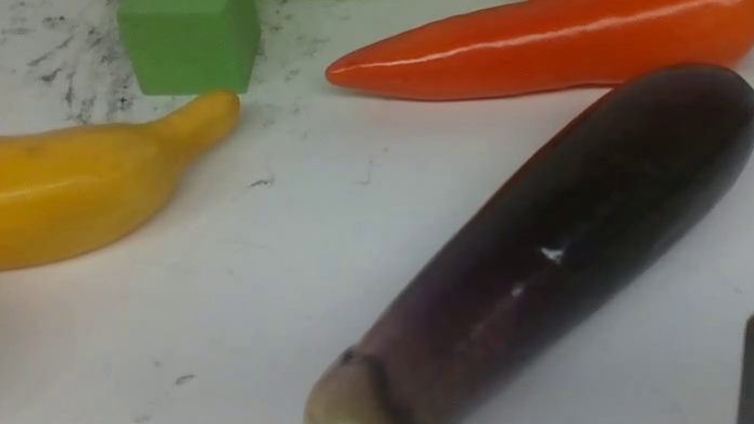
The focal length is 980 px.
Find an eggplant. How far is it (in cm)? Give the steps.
Pixel: (633, 173)
Edge pixels: (452, 238), (548, 346)
Span in pixels = √((548 − 452)² + (346 − 238)²) = 144 px
True span ≈ 3.6 cm
Distance from the camera = focal length × true span / span in pixels = 980 × 3.6 / 144 = 24.5 cm
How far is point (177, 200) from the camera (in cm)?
30.1
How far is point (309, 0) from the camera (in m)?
0.378
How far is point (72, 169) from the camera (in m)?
0.268
